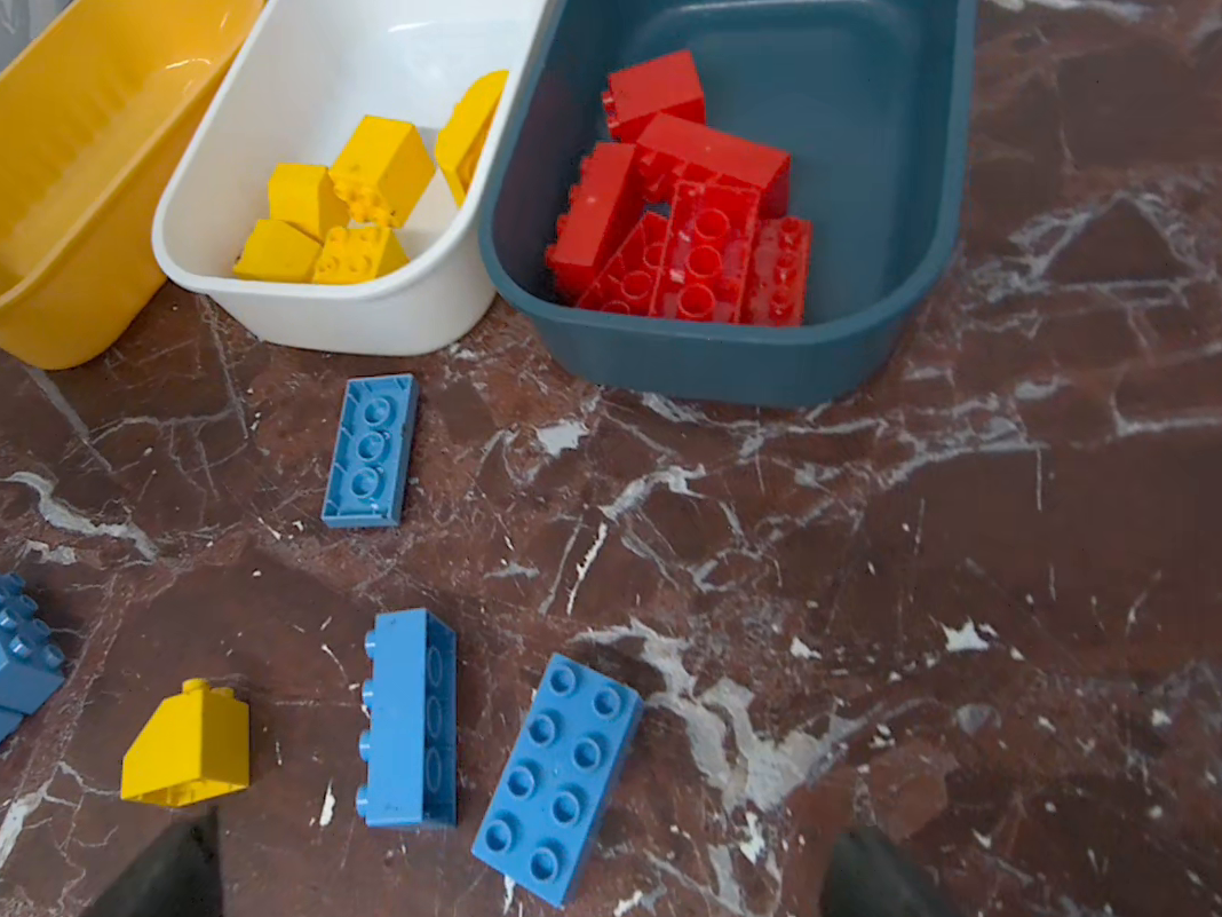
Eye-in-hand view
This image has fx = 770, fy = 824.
How wide do my fingers need to spread to hold the studs-up blue brick at (565, 763)? I need it in millimetres. Just the number.
32

Quick one: depth of the yellow tub? I need it in millimetres. Just the number.
486

Which is further into the scene, the blue lego at (0, 648) or the studs-up blue brick at (565, 763)?
blue lego

